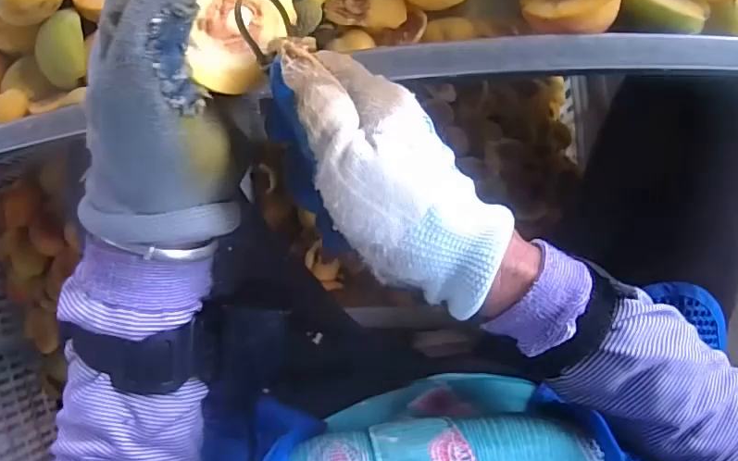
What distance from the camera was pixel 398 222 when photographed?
0.22 meters

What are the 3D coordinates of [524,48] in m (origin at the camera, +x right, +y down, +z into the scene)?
(0.091, -0.105, 0.308)

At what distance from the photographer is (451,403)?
0.34m

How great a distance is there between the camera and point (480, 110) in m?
0.52

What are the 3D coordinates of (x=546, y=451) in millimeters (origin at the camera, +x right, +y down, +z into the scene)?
(83, 98, 236)

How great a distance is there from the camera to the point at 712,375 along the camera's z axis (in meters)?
0.24

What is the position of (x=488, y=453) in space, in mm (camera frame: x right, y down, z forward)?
(56, 98, 237)

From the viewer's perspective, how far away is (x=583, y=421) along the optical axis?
25.9 centimetres

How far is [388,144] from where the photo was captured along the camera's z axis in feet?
0.72

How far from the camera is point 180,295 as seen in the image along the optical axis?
0.851 feet

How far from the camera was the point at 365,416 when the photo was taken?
13.60 inches

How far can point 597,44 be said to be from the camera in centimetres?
30.6
